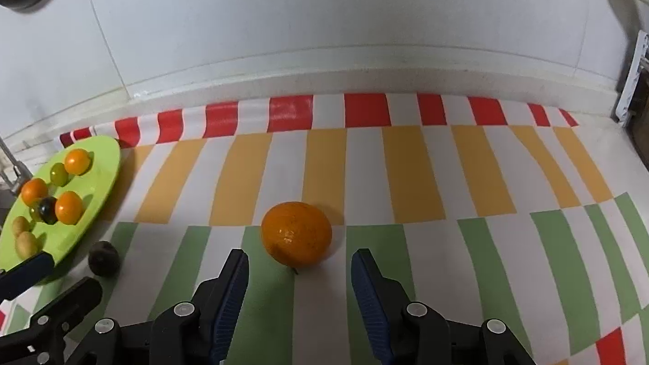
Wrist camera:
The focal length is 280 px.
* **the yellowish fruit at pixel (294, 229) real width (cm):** 4.0
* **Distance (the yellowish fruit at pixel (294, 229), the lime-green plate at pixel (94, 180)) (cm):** 25.0
